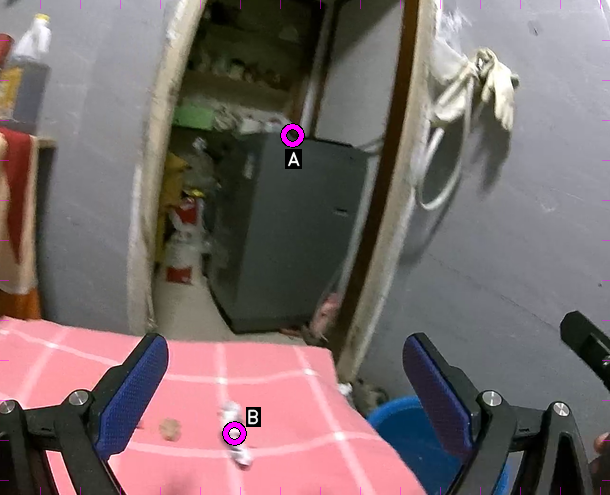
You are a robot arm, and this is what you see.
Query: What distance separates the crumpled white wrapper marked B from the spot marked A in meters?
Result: Around 0.987 m.
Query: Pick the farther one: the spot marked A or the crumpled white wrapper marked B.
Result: The spot marked A.
